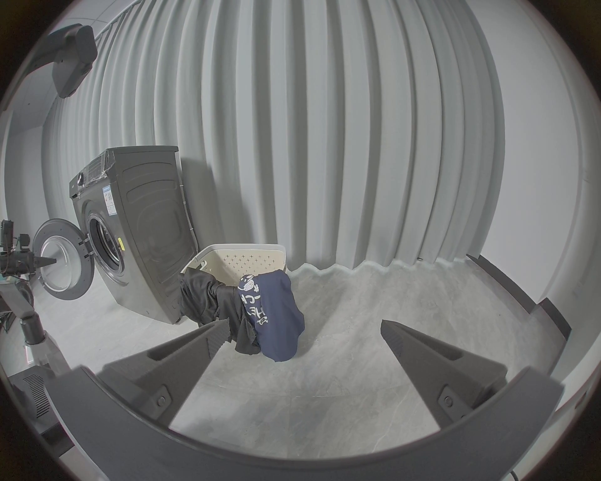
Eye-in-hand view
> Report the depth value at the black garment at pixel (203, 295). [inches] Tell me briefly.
The distance between the lens and the black garment at pixel (203, 295) is 18.2 in.
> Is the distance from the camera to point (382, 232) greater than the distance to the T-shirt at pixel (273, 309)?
yep
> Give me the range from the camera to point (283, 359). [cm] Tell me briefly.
From where the picture was taken, point (283, 359) is about 49.8 cm away.
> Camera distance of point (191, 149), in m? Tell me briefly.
The distance from the camera to point (191, 149) is 0.763 m.
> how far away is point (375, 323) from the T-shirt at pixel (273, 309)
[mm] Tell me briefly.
The vector from the T-shirt at pixel (273, 309) to point (375, 323) has a length of 535 mm.
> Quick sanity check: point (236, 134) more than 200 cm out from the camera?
nope
